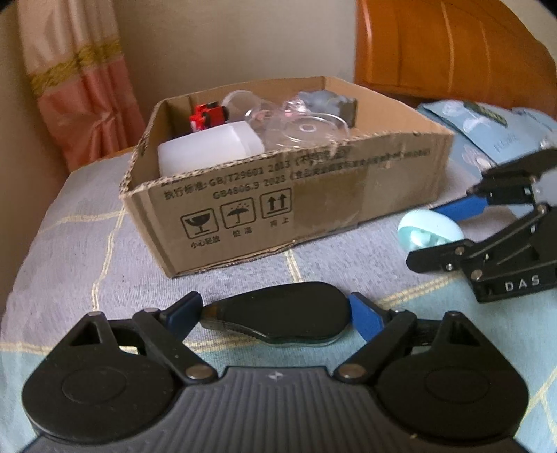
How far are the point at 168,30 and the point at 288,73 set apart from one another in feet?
1.423

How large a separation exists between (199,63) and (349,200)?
2.557ft

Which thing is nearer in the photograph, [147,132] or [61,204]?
[147,132]

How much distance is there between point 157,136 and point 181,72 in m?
0.649

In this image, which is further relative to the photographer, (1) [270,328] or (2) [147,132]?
(2) [147,132]

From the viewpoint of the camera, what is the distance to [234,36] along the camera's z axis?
2.095 feet

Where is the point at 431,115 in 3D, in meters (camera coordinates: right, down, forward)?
(0.504, -0.380, 0.663)

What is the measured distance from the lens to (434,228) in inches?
6.51

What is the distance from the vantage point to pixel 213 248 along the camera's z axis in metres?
0.167

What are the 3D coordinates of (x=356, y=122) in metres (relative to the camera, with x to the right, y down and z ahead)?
(0.108, -0.149, 0.312)

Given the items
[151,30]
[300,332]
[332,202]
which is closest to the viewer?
[300,332]

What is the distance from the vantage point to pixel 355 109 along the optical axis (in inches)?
11.89

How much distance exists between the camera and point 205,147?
0.194 metres

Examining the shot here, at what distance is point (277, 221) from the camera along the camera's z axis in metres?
0.170

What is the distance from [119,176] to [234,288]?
9.25 inches

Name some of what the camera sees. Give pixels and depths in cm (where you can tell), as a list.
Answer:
- bed cover [68,244]: 20.1 cm
- patterned blue pouch [488,128]

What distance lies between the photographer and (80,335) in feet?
0.222

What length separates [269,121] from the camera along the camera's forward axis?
227 millimetres
